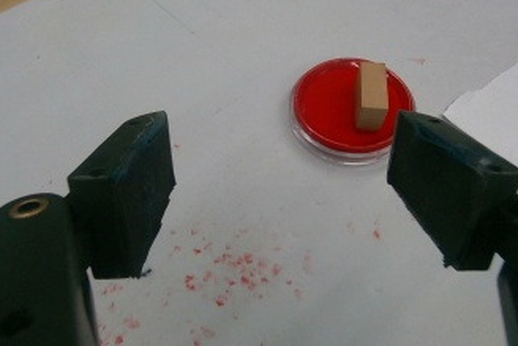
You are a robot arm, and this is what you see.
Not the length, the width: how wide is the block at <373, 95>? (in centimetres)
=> 1.7 centimetres
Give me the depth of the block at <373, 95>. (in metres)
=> 0.192 metres
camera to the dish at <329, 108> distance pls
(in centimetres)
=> 22.0 centimetres
